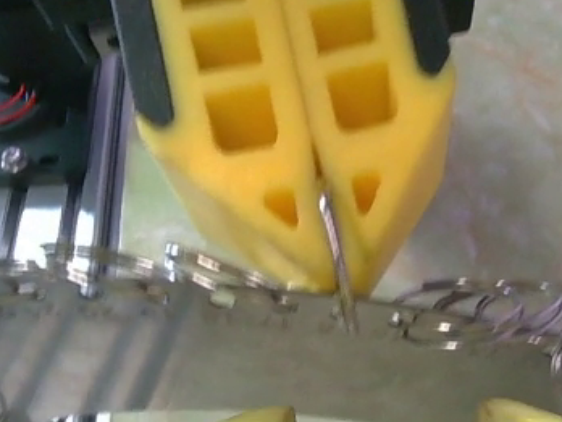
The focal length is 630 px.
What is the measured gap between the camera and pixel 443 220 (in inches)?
14.15

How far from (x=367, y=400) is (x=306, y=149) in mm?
53

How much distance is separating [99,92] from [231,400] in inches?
13.42

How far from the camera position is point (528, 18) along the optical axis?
0.477m

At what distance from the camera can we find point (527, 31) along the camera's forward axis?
46.7cm

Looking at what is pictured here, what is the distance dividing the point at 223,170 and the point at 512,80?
38.8 centimetres

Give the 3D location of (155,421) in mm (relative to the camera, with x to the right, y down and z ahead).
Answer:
(-55, 94, 296)

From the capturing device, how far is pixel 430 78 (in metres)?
0.098

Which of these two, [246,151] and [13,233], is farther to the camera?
[13,233]

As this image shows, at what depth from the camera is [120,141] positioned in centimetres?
40.3

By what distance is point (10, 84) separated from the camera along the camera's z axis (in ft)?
1.331

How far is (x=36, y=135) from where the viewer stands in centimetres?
39.3

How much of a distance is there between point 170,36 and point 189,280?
3.9 centimetres

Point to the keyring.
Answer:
[259,356]

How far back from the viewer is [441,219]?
36.0 centimetres

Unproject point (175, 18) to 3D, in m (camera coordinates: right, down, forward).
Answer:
(-0.016, -0.030, 0.101)

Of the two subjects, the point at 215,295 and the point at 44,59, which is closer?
the point at 215,295

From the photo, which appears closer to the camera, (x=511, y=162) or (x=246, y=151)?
(x=246, y=151)
